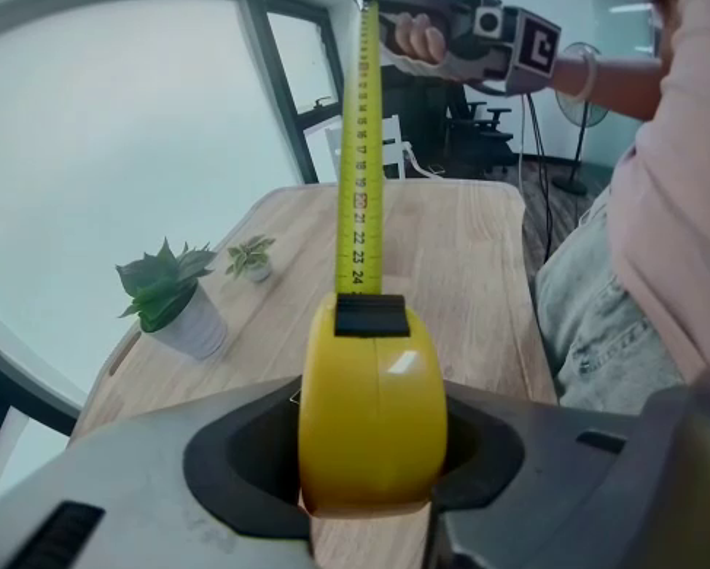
Check: pixel (x=378, y=127) nearer than 6 centimeters to camera? Answer: No
Check: pixel (x=254, y=244) nearer than 58 centimeters to camera? Answer: Yes
Check: pixel (x=295, y=105) nearer than 250 centimeters to camera? Answer: Yes
Check: pixel (x=484, y=108) nearer than 290 centimeters to camera? Answer: Yes
Check: pixel (x=330, y=102) nearer than 300 centimeters to camera? Answer: Yes
Check: pixel (x=152, y=235) nearer than 30 centimeters to camera? Answer: No
In three-dimensional space, how far apart are pixel (x=484, y=108) and pixel (x=295, y=105)? Answer: A string stretched from pixel (x=484, y=108) to pixel (x=295, y=105) would measure 202.3 centimeters.
How far away does pixel (x=199, y=365) sit from the point where this was shot? Answer: Pixel (x=199, y=365) has a depth from the camera of 28.3 centimeters.
